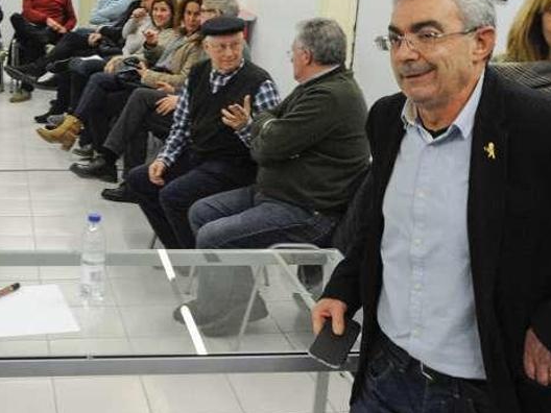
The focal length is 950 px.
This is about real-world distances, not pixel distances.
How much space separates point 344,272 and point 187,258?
80 centimetres

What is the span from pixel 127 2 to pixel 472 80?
22.6 ft

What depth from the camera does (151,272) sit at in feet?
7.93

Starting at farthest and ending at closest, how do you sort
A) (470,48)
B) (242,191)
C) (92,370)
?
(242,191)
(92,370)
(470,48)

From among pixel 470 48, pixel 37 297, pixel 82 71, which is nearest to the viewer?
pixel 470 48

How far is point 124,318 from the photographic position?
6.97 feet

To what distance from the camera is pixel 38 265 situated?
7.88 ft

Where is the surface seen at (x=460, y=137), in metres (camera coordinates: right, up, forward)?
(0.29, 0.11, 1.50)

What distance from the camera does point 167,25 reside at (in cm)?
620

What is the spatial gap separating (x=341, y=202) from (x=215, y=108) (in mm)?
841

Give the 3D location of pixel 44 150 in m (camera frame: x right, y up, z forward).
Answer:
(-1.67, 0.40, 6.84)

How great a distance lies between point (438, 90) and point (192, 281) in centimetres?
108

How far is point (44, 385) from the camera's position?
3.16m

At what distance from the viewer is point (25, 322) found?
6.79 ft

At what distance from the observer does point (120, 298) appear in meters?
2.25

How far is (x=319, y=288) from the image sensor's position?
2.49m

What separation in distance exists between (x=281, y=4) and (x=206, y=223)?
11.1 feet

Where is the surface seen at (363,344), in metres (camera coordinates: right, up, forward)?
(0.16, -0.25, 1.70)

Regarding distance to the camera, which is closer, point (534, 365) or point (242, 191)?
point (534, 365)

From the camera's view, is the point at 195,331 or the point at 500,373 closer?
the point at 500,373

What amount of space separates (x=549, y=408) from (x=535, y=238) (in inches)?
10.8

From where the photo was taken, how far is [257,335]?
2073 millimetres
